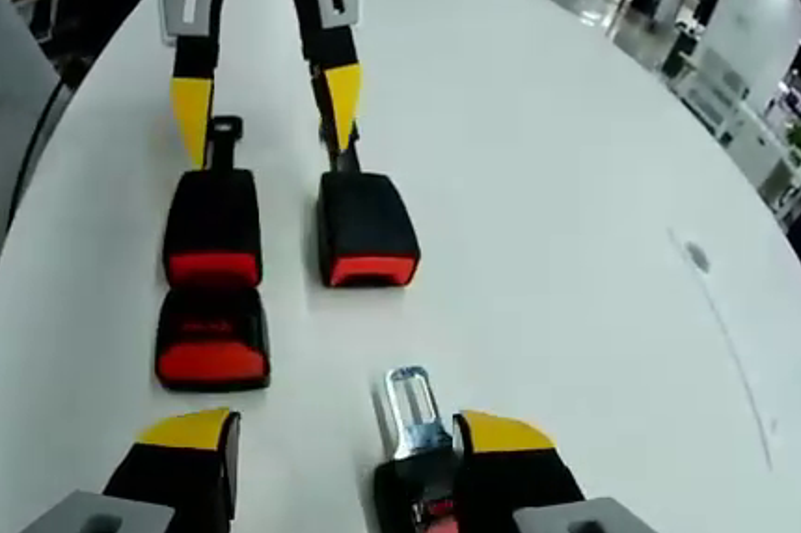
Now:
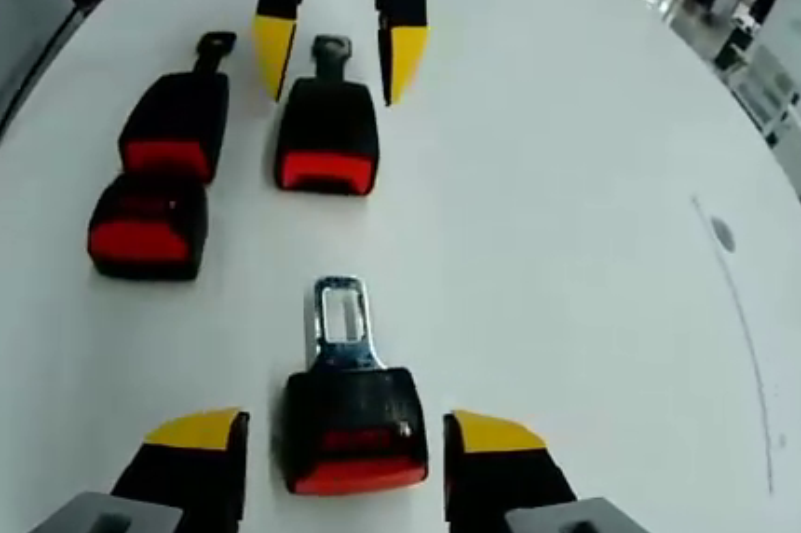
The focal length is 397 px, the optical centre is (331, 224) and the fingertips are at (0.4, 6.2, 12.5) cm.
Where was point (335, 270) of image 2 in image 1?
[400, 361]
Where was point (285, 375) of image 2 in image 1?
[369, 466]
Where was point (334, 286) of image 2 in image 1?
[401, 375]
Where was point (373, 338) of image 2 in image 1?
[442, 415]
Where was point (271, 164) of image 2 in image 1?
[314, 264]
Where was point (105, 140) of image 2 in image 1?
[133, 243]
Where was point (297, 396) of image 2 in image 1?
[383, 483]
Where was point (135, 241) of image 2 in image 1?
[209, 361]
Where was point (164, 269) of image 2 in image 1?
[241, 383]
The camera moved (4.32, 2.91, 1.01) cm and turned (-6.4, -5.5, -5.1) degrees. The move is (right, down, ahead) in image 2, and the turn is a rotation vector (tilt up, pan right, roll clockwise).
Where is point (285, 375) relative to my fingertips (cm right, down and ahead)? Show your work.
Same point in image 1: (369, 466)
Lens distortion: large, but it mostly cancels out here
Corrected for the turn = (369, 466) rotated by (6.4, 5.5, 5.1) degrees = (386, 415)
Parallax in x = 386 - 285 = 101 px
Pixels from centre = 386 - 331 = 55 px
Depth = (focal length * move right - pixels from centre * move ahead) / parallax = (397 * 4.32 - 55 * 1.01) / 101 = (1715.04 - 55.55) / 101 = 1659.49 / 101 = 16.4 cm
Right of the camera ≈ -2.0 cm
Down from the camera ≈ 6.6 cm
From the fingertips = (right, down, depth) - fingertips = (-2.0, 6.6, 16.4) - (0.4, 6.2, 12.5) = (-2.4, 0.4, 3.9) cm
Between the fingers? no
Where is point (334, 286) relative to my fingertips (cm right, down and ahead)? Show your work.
Same point in image 1: (401, 375)
Lens distortion: small
Corrected for the turn = (401, 375) rotated by (6.4, 5.5, 5.1) degrees = (426, 336)
Parallax in x = 426 - 334 = 92 px
Pixels from centre = 426 - 331 = 95 px
Depth = (focal length * move right - pixels from centre * move ahead) / parallax = (397 * 4.32 - 95 * 1.01) / 92 = (1715.04 - 95.95) / 92 = 1619.09 / 92 = 17.6 cm
Right of the camera = (x - centre x) * depth / focal length = (334 - 331) * 17.6 / 397 = 0.1 cm
Down from the camera = (y - centre y) * depth / focal length = (286 - 224) * 17.6 / 397 = 2.7 cm
From the fingertips = (right, down, depth) - fingertips = (0.1, 2.7, 17.6) - (0.4, 6.2, 12.5) = (-0.3, -3.5, 5.1) cm
Between the fingers? no
